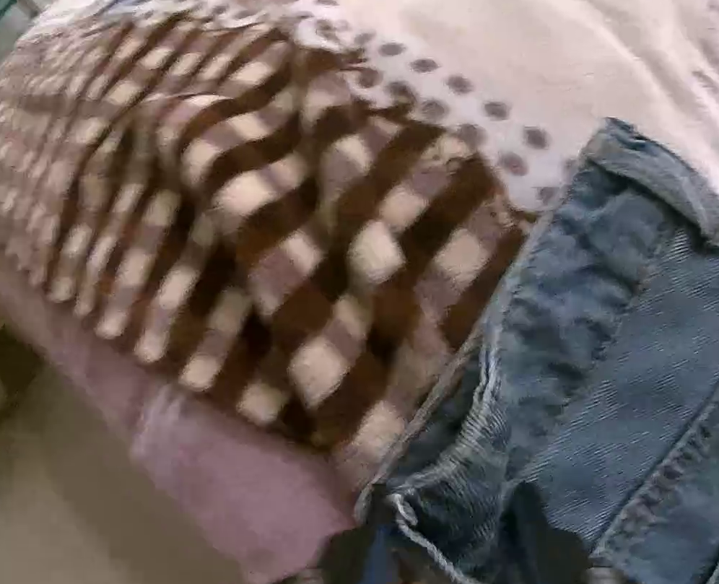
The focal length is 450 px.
What's the distance to the surface at (94, 256) from the camera position, in centimetres? Answer: 17.3 cm
If I drew a straight line from the bed at (637, 33) to the surface at (198, 286), how long would it be, in centimetres? Answer: 25.3 cm
I'm wondering how far the surface at (119, 170) is from the surface at (193, 466). Give it in centimetres. Answer: 13.6 cm
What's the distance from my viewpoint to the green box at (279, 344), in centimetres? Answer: There isn't a green box in this view.
